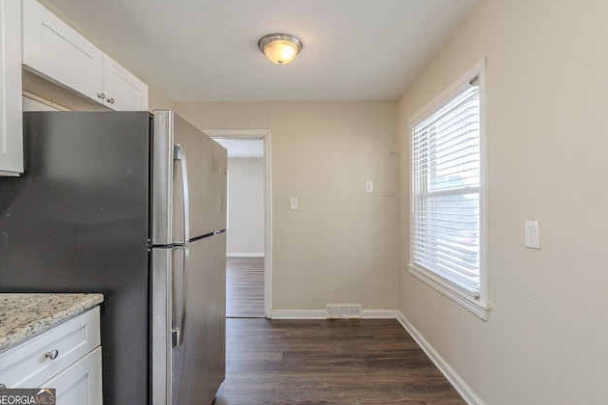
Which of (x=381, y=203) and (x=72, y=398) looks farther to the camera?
(x=381, y=203)

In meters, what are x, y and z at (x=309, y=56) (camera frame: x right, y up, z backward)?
(0.04, 1.14, -2.21)

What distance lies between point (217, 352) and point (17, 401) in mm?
1029

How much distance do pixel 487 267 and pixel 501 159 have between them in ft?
1.98

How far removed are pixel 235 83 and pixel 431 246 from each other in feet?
7.53

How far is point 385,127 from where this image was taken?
3.16m

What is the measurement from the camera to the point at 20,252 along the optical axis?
1.17 meters

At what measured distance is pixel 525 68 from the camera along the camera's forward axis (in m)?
1.33

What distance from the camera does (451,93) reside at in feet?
6.49

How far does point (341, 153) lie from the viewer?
3147 mm

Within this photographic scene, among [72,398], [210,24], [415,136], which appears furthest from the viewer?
[415,136]

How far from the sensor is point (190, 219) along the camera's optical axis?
1.35 m

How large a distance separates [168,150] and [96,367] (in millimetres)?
930

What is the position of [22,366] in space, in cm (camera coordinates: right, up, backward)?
(-87, -51, -87)

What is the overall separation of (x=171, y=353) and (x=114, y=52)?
220cm

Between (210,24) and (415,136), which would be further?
(415,136)

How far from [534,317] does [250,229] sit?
19.6 ft

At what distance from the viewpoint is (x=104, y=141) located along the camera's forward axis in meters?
1.18

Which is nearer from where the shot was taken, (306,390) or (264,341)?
(306,390)

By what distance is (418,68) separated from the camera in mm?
2455

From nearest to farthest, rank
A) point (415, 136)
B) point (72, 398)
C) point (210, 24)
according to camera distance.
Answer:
1. point (72, 398)
2. point (210, 24)
3. point (415, 136)

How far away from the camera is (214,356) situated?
5.70 ft

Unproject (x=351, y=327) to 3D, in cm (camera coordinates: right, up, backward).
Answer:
(49, -128, -291)
